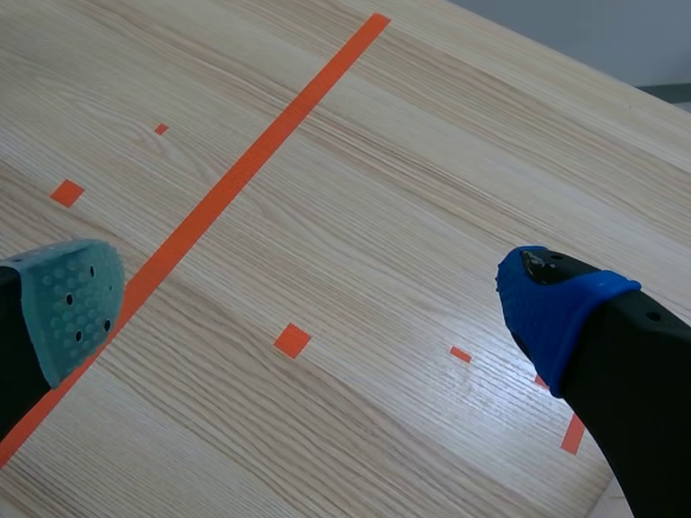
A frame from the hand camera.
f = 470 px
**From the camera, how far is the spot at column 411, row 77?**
17.4 in

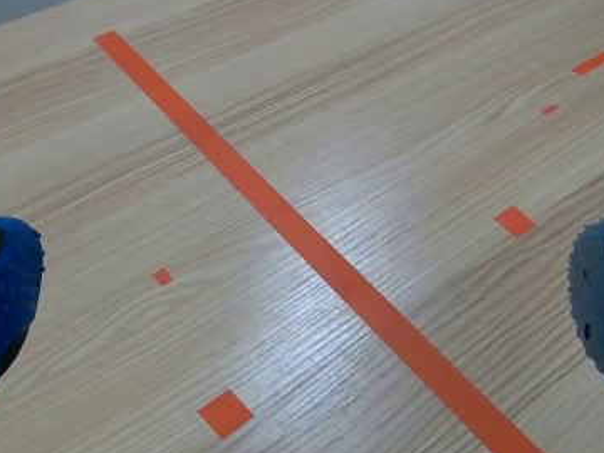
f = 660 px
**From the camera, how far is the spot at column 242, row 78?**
19.6 in

